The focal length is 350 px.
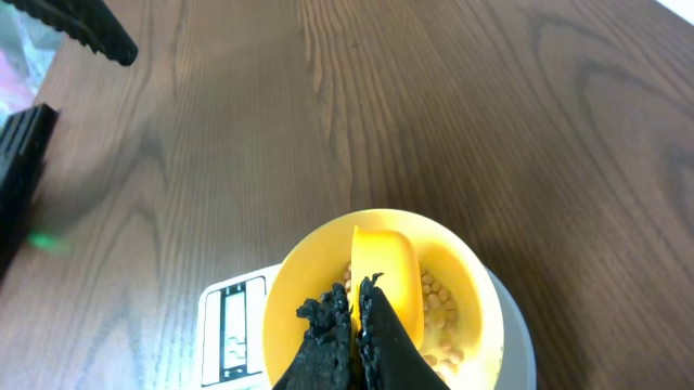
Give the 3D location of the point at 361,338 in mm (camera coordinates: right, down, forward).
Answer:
(4, 29, 70)

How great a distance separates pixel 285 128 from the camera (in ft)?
1.24

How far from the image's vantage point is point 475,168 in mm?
296

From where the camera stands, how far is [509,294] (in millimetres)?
217

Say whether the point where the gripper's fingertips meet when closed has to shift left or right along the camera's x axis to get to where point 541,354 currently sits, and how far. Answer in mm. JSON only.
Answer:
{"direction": "right", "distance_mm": 123}

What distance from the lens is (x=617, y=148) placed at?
273mm

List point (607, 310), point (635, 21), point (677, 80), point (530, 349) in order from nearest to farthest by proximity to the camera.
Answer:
point (530, 349), point (607, 310), point (677, 80), point (635, 21)

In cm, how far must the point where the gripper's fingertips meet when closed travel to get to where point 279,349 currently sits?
10.8

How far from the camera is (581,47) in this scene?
1.104 feet

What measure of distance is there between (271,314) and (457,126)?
234mm

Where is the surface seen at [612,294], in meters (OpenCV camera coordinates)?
(0.172, 0.065, 0.223)

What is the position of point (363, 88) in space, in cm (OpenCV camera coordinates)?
(2.2, -11.3, 38.1)

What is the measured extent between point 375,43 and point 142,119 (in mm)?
312

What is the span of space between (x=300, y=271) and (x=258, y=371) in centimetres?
8.2

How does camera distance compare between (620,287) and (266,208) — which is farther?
(266,208)

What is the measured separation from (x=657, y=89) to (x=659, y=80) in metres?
0.01

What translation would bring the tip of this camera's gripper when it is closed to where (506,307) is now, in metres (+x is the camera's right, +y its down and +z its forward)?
(0.094, 0.031, 0.105)

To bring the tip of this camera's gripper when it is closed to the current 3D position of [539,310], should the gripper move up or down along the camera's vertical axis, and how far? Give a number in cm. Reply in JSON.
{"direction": "down", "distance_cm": 4.2}

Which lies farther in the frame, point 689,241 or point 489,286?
point 689,241

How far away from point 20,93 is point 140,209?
0.79m

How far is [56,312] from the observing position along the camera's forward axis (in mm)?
326

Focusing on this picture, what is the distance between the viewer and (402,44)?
40.4cm

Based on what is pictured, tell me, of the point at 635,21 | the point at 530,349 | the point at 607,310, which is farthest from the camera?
the point at 635,21

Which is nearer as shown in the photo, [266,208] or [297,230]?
[297,230]

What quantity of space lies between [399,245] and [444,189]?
148mm

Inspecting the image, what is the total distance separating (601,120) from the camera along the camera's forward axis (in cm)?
28.9

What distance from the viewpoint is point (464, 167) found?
11.76 inches
